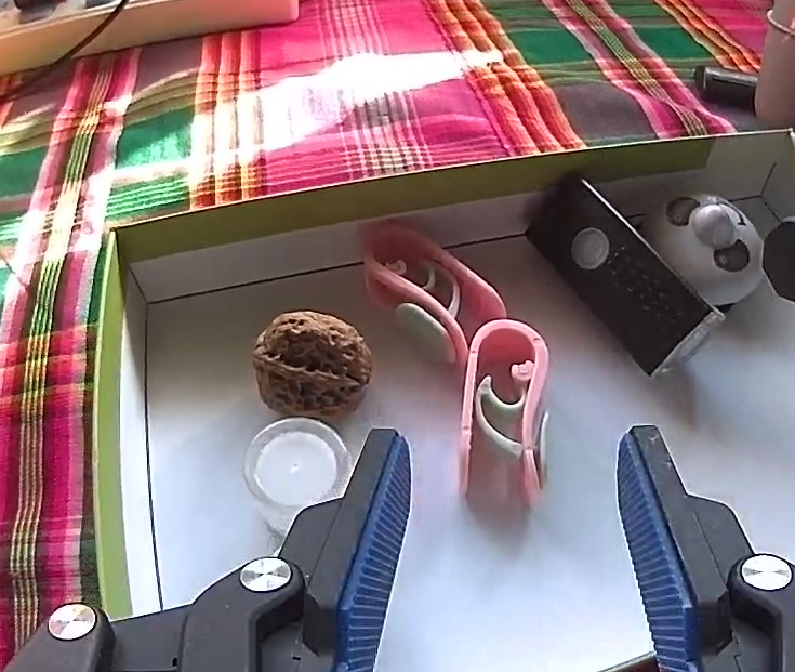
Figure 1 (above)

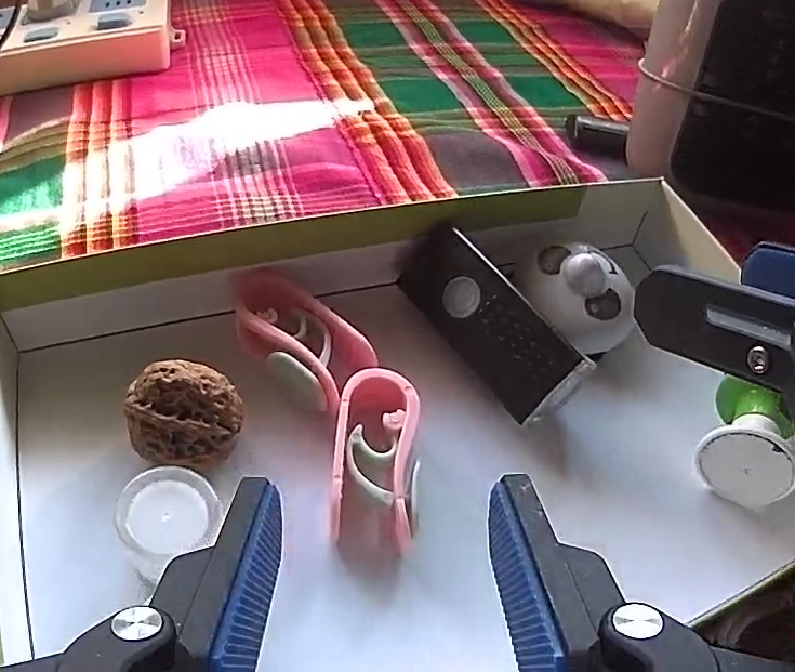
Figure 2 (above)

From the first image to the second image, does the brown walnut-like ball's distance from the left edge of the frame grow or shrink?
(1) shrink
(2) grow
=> (1) shrink
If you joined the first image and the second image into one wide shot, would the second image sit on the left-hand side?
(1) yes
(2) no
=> (2) no
